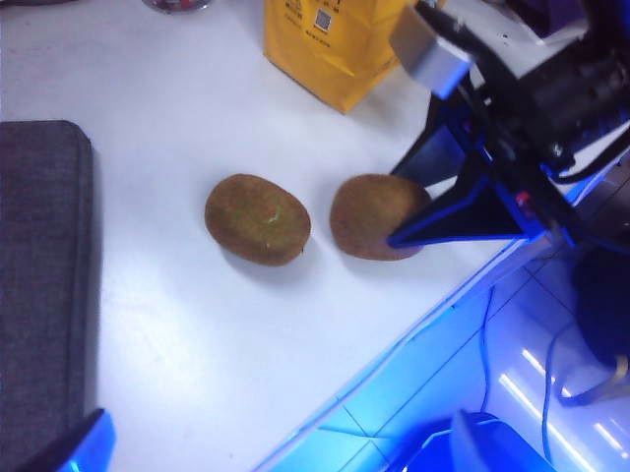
- Give the range difference of the point at [337, 186] relative to the point at [60, 182]. Give it in cm.
- 5.5 centimeters
- Depth of the point at [526, 289] from the viewer (cm)?
- 121.4 centimeters
- Which object has the greater depth, the point at [519, 99] or the point at [227, 133]?
- the point at [227, 133]
- the depth at the point at [73, 26] (cm)?
- 38.2 centimeters
- Guess how far the point at [544, 152] is from the lens. Give it in cm.
- 23.6 centimeters
- From the point at [337, 186], how far is the point at [73, 26] (cm)?
- 26.6 centimeters
